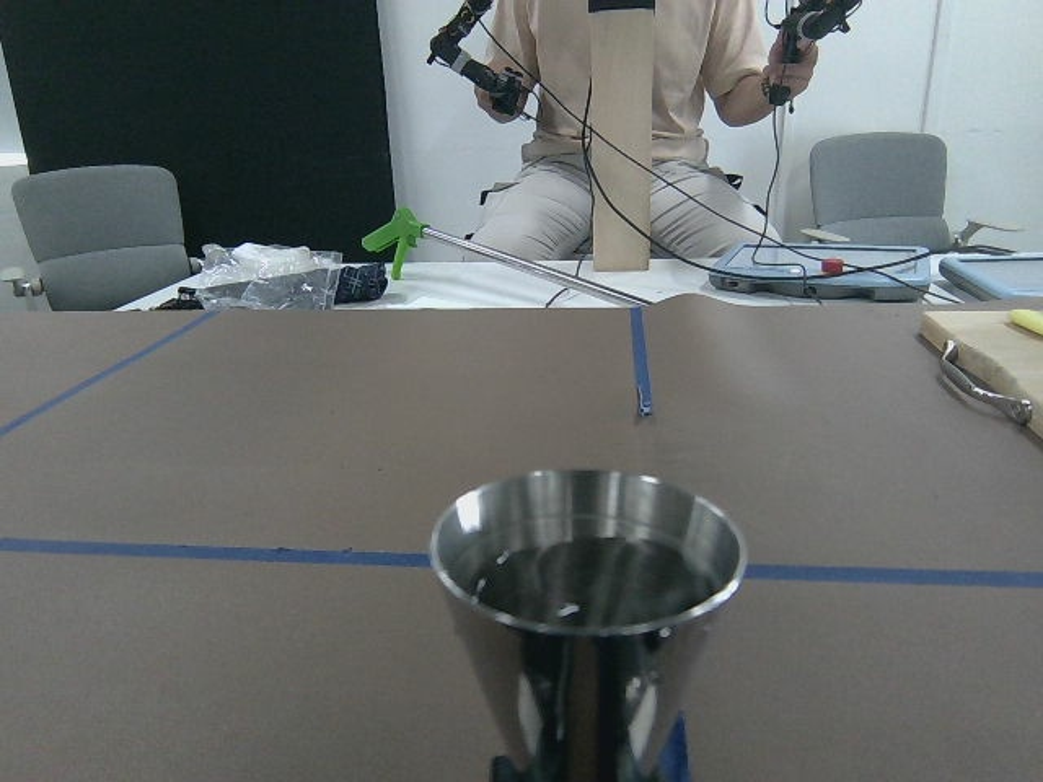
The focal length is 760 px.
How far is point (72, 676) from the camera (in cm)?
27.1
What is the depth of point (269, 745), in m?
0.239
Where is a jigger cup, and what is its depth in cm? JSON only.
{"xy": [577, 683], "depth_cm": 16.2}
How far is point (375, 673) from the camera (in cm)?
26.6
